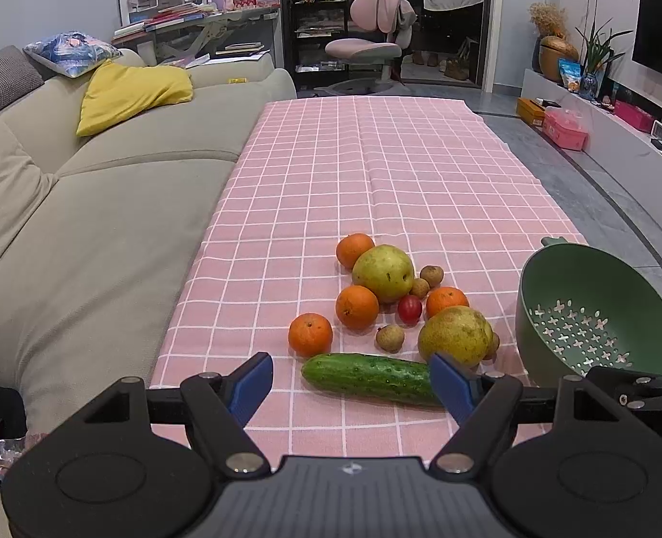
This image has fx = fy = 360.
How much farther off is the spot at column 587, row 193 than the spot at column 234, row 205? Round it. Around 78 cm deeper.
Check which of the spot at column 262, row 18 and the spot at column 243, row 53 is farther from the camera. The spot at column 262, row 18 is deeper.
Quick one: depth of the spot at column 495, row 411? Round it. 8 cm or so.
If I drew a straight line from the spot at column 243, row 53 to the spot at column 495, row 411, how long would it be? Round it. 174 cm or so.
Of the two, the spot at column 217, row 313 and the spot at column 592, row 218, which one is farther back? The spot at column 592, row 218 is farther.
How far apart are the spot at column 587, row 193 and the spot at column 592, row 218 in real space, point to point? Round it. I get 24 cm.
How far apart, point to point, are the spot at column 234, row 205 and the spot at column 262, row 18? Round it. About 220 cm apart.
